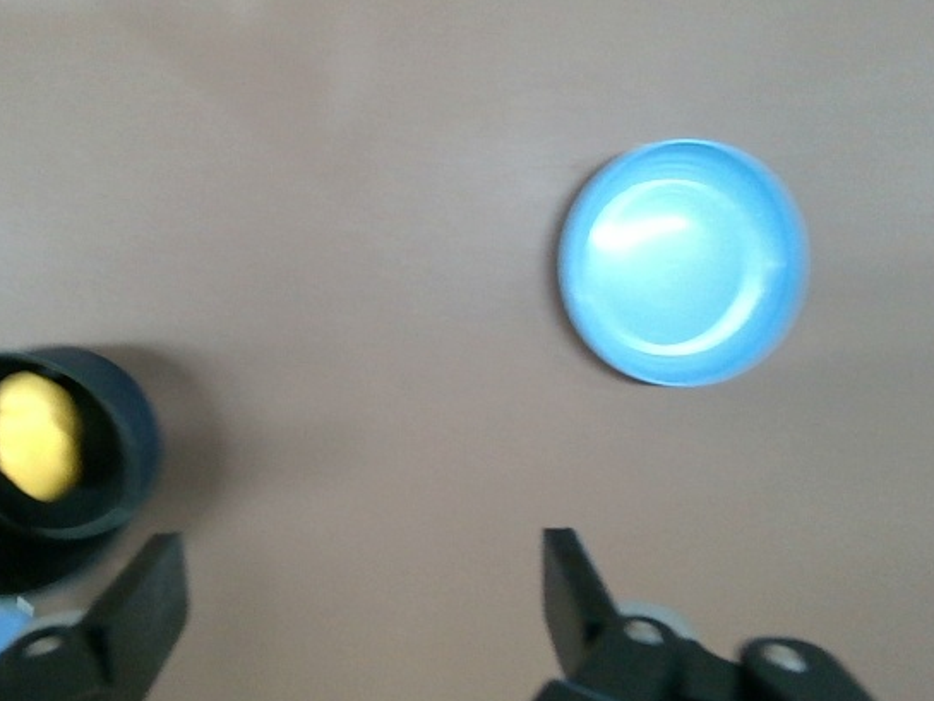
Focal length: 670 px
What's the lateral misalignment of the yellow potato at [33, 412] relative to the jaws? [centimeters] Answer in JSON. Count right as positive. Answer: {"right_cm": -25.5}
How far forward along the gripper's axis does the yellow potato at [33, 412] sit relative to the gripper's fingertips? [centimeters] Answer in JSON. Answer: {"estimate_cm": 30.5}
